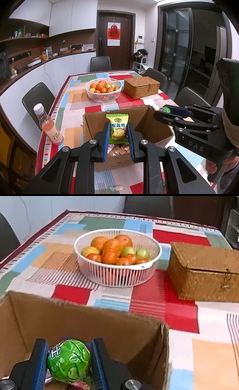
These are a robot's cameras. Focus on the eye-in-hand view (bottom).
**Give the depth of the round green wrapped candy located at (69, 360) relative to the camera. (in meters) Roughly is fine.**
0.10 m or so.

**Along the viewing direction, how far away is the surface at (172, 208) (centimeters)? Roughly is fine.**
The surface at (172, 208) sits about 159 cm away.

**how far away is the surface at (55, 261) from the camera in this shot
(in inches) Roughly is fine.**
Its depth is about 27 in.

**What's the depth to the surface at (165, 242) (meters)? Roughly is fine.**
0.86 m from the camera.

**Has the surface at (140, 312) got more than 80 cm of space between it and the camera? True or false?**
false

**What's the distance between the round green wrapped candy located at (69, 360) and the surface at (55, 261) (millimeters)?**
Close to 622 mm.

